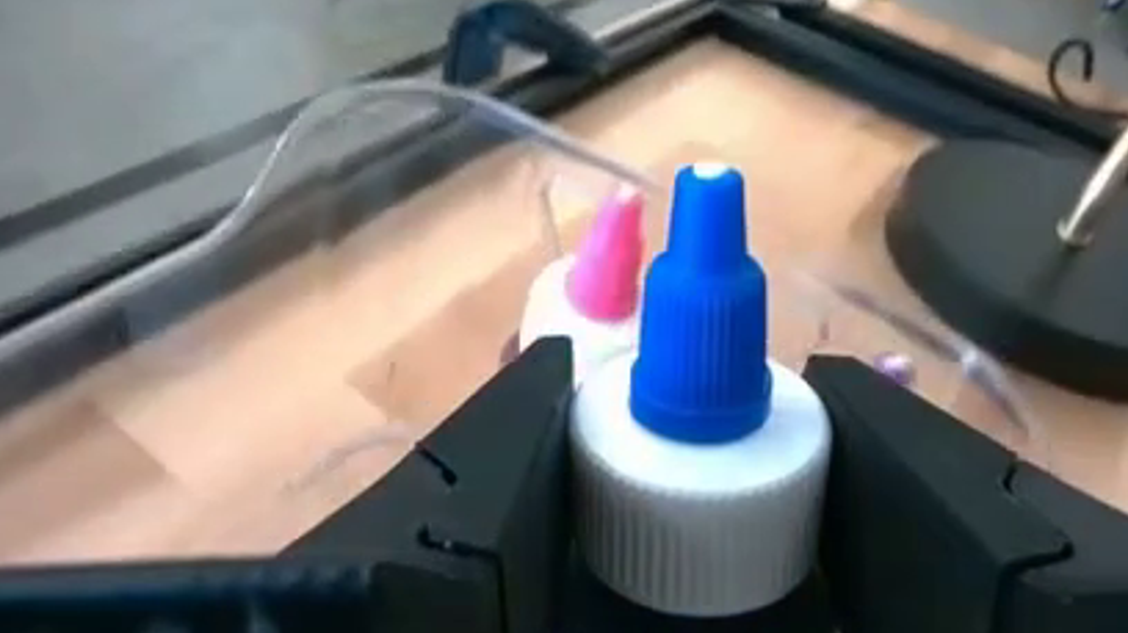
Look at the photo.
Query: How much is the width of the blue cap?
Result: I'd put it at 1.2 cm.
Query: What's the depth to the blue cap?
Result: 8.3 cm from the camera.
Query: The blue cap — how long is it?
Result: Around 2.6 cm, longest side.
